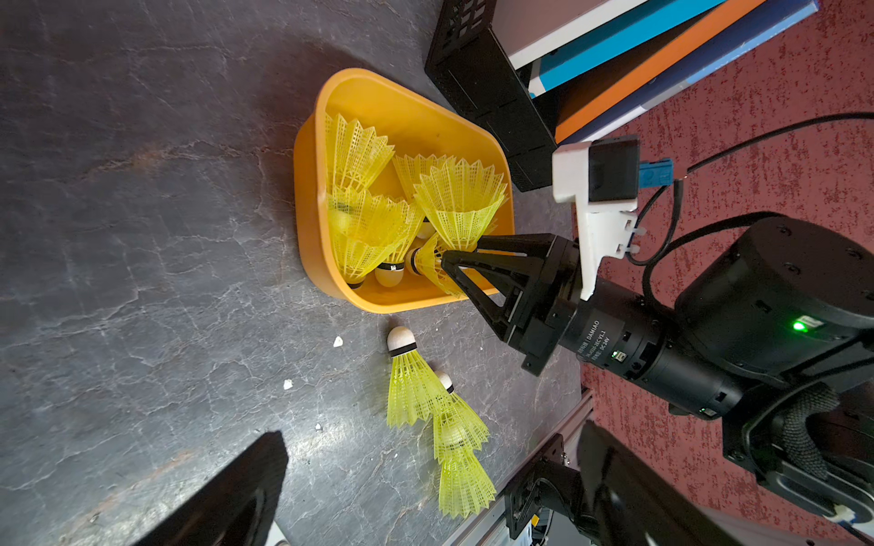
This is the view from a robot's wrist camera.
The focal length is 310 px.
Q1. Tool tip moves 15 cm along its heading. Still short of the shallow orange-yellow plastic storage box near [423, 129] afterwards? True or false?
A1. True.

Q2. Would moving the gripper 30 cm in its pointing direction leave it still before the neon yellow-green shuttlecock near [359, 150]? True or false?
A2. False.

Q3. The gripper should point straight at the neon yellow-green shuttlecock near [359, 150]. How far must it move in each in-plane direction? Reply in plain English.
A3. Move the gripper 5.4 cm left and 6.0 cm up.

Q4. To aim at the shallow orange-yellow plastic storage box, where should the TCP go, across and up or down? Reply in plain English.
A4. Shift 0.9 cm left and 6.8 cm up.

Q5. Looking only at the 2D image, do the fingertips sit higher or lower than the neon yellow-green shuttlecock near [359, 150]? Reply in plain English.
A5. The fingertips are lower in the 2D image.

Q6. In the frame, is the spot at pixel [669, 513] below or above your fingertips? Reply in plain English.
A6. The spot at pixel [669, 513] appears below the fingertips in the frame.

